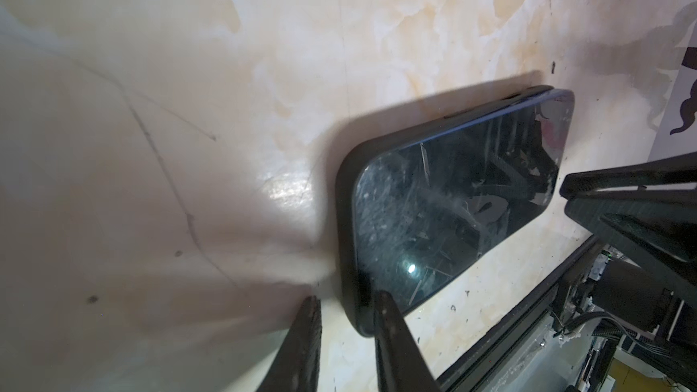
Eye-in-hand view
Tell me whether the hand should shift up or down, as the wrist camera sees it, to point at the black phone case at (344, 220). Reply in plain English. Head up to aim at the black phone case at (344, 220).
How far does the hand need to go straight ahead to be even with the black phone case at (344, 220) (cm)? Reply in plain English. 0.6 centimeters or so.
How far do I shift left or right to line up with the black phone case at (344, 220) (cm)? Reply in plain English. I'd say 0.1 centimeters right.
